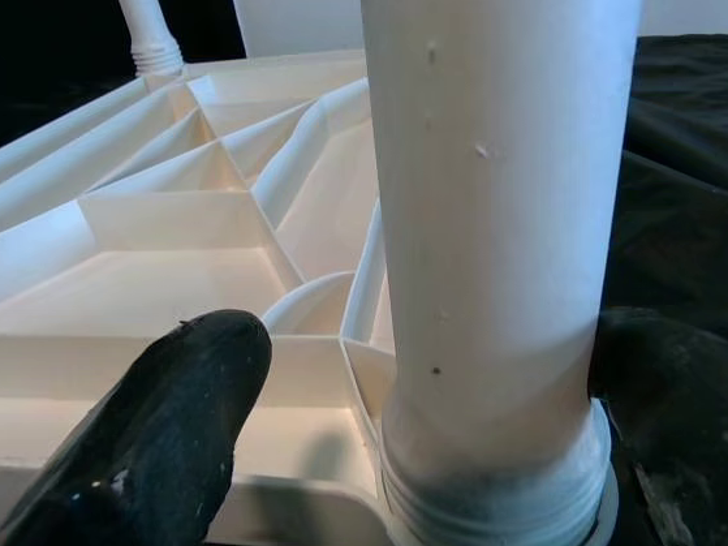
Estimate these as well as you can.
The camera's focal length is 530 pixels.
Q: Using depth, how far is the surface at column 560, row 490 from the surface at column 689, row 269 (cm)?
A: 11.6 centimetres
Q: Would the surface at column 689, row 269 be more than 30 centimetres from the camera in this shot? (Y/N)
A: N
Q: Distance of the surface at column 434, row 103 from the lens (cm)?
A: 6.7 centimetres
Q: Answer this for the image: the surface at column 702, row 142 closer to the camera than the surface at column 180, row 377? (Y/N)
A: N
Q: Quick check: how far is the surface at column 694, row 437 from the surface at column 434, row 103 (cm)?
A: 5.4 centimetres
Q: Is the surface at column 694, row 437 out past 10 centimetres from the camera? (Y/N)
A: N
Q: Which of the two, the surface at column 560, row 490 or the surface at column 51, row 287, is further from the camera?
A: the surface at column 51, row 287
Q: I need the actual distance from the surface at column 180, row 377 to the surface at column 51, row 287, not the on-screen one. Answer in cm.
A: 19.1 centimetres
